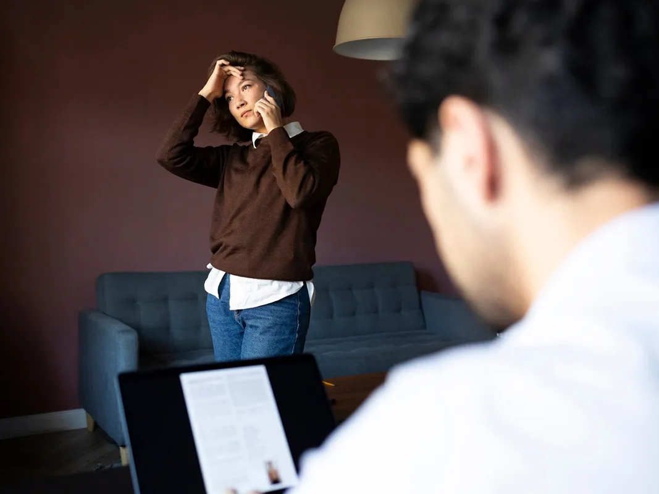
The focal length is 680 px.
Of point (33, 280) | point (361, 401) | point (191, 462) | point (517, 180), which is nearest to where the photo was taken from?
point (517, 180)

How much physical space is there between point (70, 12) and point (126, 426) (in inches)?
125

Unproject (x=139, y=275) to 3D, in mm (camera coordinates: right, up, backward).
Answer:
(-965, -146, -3487)

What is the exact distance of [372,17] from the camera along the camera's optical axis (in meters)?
2.10

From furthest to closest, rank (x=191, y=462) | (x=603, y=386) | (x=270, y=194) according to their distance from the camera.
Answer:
1. (x=270, y=194)
2. (x=191, y=462)
3. (x=603, y=386)

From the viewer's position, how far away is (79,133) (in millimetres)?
3532

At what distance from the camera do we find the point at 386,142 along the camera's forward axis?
436cm

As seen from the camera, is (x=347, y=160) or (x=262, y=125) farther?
(x=347, y=160)

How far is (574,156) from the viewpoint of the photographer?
0.40 metres

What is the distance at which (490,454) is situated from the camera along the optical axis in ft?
1.03

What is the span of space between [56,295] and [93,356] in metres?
0.53

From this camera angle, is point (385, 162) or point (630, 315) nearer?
point (630, 315)

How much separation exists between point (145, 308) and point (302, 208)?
6.31ft

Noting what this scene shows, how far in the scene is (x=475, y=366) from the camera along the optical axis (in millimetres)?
345

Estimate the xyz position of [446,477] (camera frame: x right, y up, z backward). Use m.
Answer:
(0.06, -0.11, -0.32)

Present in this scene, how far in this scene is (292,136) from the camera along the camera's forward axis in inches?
74.6

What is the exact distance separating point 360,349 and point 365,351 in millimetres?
48

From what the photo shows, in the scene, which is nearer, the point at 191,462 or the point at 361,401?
the point at 191,462

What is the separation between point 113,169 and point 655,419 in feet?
11.7

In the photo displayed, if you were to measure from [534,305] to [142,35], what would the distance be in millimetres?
3625

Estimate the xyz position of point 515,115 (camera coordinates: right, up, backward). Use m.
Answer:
(0.11, 0.08, -0.40)

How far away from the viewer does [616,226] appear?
38cm

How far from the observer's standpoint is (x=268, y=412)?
2.90 feet
